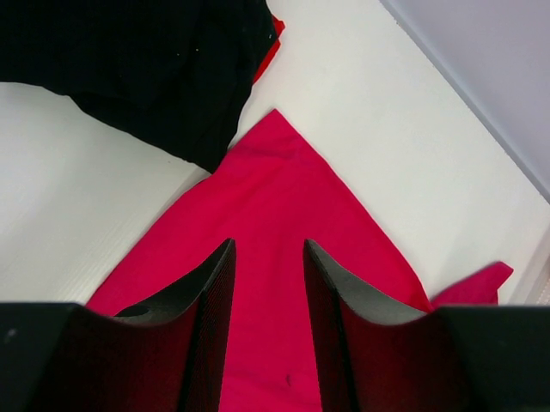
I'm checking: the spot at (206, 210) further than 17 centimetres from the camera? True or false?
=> true
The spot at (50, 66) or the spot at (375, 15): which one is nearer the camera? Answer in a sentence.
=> In the depth comparison of the spot at (50, 66) and the spot at (375, 15), the closer one is the spot at (50, 66).
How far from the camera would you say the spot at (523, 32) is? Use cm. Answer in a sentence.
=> From the viewpoint of this photo, the spot at (523, 32) is 47.1 centimetres away.
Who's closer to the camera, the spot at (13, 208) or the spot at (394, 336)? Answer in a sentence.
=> Measured from the camera, the closer of the spot at (13, 208) and the spot at (394, 336) is the spot at (394, 336).
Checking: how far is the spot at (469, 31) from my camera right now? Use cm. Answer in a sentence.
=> Along the camera's viewing axis, the spot at (469, 31) is 51.2 centimetres out.
